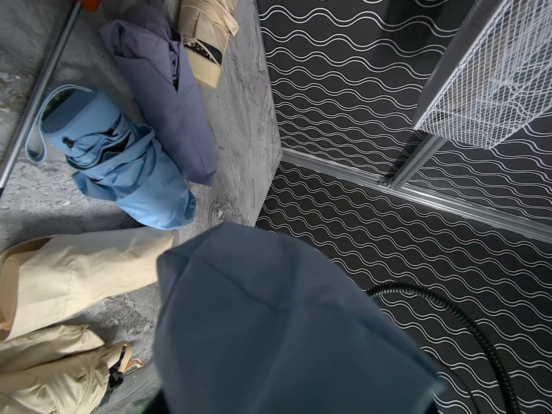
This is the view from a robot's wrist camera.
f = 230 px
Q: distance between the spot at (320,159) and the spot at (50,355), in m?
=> Just about 0.805m.
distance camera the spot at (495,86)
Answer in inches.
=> 12.7in from the camera.
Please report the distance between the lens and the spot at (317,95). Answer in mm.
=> 586mm, roughly.
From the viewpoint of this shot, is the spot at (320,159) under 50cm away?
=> nope
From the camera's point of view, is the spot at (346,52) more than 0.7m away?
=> nope
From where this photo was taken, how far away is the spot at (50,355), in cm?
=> Estimated at 21.4cm.
